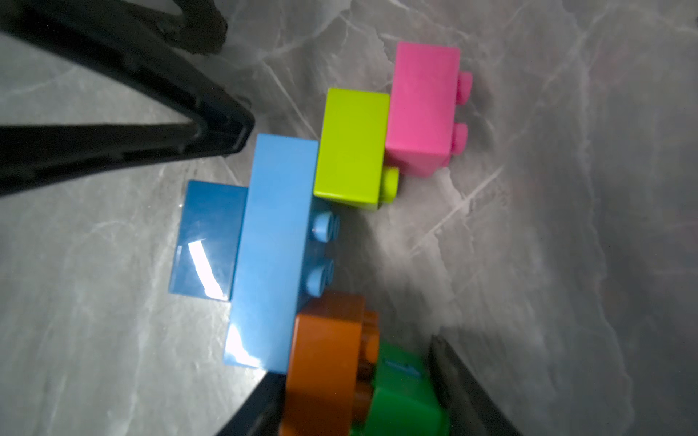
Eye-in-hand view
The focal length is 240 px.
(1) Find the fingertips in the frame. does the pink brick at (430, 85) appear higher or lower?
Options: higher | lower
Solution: higher
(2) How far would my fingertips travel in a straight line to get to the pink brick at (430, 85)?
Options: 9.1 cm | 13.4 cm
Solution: 9.1 cm
